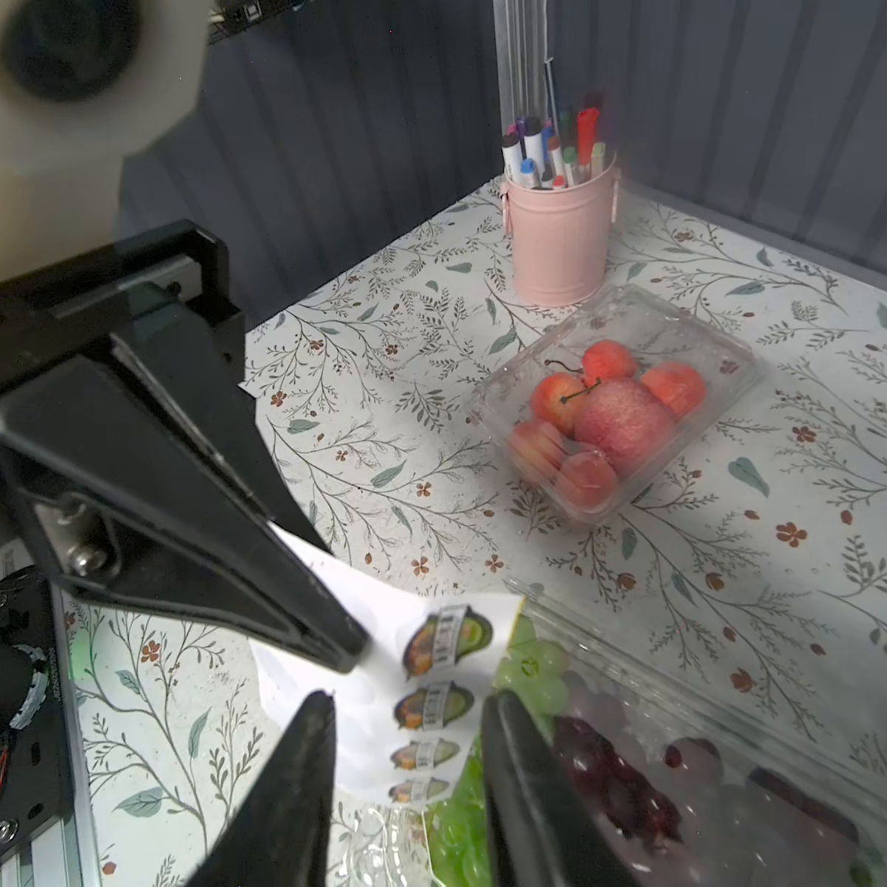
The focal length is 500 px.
If an object at the centre and the red-fruit box at [607, 395] were listed from right to left, would the red-fruit box at [607, 395] be listed before or after the centre object?
Answer:
before
If a hook dragged the red-fruit box at [607, 395] horizontally until it reached the nearer side edge of the picture, would it move right or left?
Answer:
right
